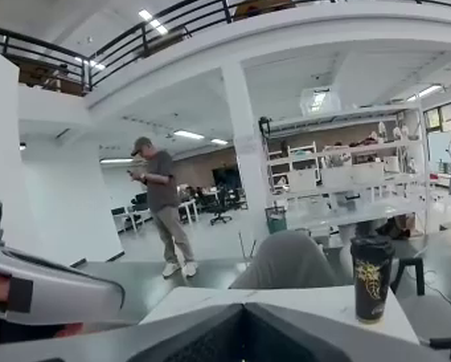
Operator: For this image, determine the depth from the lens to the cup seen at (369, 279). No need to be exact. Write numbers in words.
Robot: thirty centimetres
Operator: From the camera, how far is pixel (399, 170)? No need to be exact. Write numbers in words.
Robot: two hundred three centimetres
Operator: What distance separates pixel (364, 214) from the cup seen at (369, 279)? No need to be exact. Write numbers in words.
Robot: two hundred nineteen centimetres
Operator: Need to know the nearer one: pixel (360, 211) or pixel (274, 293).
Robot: pixel (274, 293)
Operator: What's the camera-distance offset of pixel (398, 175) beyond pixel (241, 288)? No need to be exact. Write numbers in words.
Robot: one hundred six centimetres
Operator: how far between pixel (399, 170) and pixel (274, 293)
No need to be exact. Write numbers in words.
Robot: two hundred sixty centimetres
